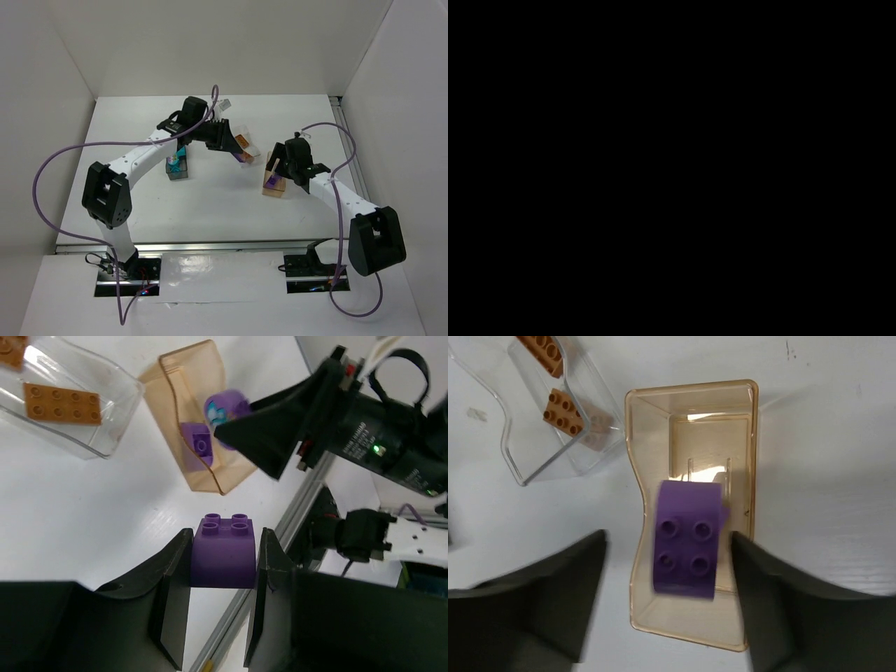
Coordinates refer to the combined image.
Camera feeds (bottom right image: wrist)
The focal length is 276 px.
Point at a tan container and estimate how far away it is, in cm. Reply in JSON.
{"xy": [742, 441], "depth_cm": 21.1}
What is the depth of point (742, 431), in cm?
21.0
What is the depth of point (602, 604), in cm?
27.7
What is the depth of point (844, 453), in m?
0.19
